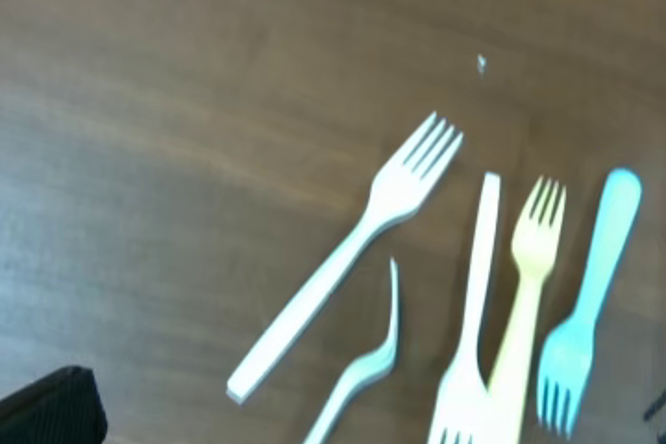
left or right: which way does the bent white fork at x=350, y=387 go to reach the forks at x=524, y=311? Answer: right
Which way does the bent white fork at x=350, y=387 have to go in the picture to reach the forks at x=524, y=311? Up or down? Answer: up
